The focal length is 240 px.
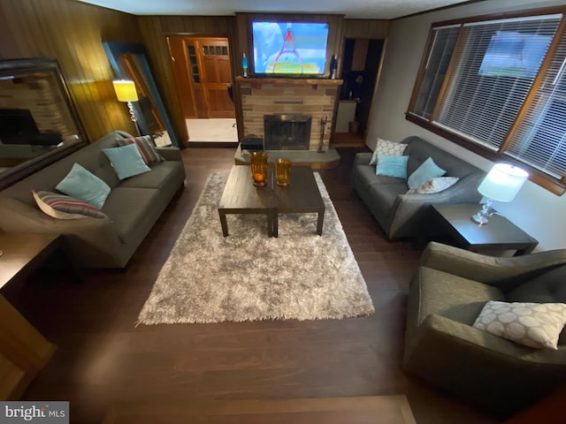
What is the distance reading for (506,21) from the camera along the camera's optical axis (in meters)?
2.20

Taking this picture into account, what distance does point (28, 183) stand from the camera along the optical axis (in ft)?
6.52

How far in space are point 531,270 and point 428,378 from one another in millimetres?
940

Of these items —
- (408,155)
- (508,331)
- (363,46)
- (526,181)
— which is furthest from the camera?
(363,46)

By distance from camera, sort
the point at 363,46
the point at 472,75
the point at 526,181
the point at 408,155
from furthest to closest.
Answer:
the point at 363,46, the point at 408,155, the point at 472,75, the point at 526,181

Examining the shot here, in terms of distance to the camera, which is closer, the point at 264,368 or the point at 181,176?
the point at 264,368

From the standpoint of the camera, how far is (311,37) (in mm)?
3672

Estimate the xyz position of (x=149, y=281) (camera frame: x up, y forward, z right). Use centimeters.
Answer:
(-62, 213, -119)

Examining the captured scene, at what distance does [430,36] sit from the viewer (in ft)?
10.5

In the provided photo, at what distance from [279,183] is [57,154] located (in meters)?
2.30

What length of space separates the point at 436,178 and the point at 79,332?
3296 millimetres

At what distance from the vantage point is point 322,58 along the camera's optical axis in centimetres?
383

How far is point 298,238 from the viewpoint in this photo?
261 centimetres

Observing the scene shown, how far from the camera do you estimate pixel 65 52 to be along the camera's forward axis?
2.61 metres

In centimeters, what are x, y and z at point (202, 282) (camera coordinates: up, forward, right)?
(-62, 211, -70)

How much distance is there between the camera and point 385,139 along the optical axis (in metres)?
4.45

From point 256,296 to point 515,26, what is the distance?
129 inches

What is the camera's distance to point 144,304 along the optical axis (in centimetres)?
193

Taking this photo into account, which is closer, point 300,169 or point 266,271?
point 266,271

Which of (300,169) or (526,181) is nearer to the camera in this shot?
(526,181)

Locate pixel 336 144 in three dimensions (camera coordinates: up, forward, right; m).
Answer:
(1.47, 5.22, 1.17)

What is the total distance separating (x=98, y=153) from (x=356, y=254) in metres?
3.05

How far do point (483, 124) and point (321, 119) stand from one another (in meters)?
2.47
